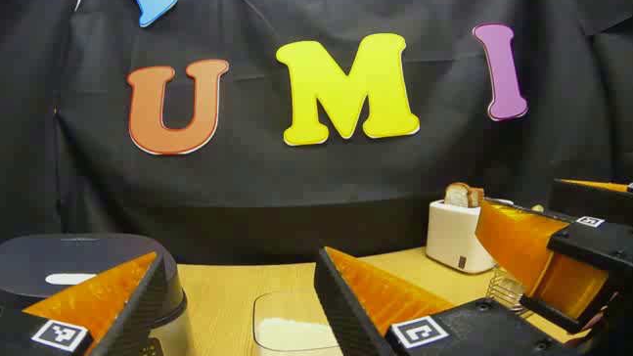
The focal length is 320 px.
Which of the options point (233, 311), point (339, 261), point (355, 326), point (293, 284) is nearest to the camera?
point (355, 326)

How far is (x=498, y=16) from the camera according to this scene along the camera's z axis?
0.61m

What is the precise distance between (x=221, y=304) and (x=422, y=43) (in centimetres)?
77.9

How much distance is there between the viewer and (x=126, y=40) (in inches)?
29.89

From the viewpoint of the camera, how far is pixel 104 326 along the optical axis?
0.07 meters

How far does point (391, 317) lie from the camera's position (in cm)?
9.8

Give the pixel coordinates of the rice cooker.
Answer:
[29, 264]

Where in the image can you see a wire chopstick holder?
(508, 288)

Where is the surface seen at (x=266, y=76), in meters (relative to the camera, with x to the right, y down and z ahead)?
(-0.119, -0.283, 0.720)

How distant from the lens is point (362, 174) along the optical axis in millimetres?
717

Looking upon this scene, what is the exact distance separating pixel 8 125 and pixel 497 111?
4.328 feet

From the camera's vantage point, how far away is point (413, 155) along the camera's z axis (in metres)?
0.70

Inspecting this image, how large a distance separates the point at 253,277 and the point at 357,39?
2.208 ft

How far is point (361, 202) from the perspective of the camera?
2.380 ft

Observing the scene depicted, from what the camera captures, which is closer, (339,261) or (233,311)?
(339,261)

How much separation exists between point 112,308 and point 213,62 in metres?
0.79

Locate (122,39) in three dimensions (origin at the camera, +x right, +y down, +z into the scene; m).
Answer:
(-0.614, -0.496, 0.757)

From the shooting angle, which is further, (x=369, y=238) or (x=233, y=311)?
(x=369, y=238)

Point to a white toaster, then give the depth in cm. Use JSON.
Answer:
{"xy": [456, 237], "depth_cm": 57.4}

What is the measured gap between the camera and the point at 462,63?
0.66m
